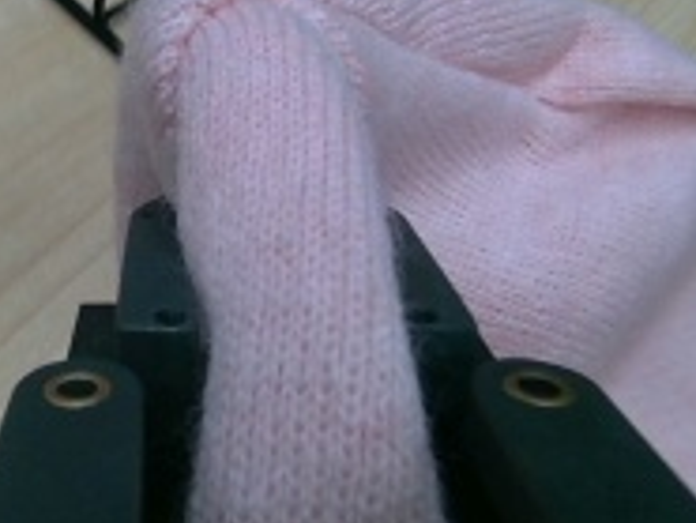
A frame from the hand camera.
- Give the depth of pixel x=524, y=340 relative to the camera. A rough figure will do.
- roughly 15 cm
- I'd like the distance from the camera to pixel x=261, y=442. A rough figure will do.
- roughly 8 cm
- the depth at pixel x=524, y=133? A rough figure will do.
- roughly 17 cm
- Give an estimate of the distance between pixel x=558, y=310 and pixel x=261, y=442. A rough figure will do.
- roughly 9 cm
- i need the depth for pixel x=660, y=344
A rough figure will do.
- roughly 19 cm
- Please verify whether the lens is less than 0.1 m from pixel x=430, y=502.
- yes
